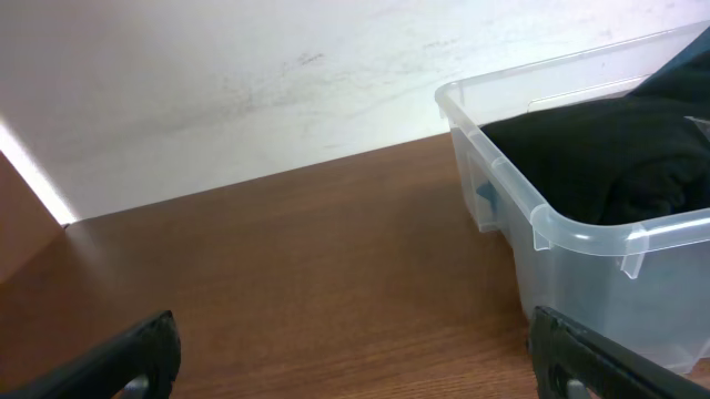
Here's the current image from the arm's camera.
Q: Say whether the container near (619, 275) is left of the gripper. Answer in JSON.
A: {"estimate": false}
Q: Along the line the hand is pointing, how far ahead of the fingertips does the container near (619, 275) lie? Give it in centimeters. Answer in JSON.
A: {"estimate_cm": 6.5}
